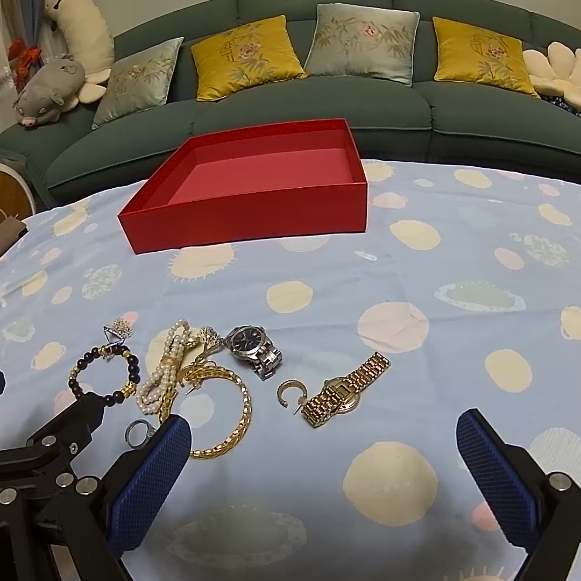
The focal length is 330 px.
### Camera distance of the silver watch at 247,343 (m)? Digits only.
0.202

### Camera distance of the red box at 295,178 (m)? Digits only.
0.390

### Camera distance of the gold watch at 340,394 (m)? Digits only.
0.187

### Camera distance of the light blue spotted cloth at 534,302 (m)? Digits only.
0.226

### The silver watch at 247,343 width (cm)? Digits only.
2.1

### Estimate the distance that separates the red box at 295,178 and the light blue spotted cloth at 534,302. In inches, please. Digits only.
12.1

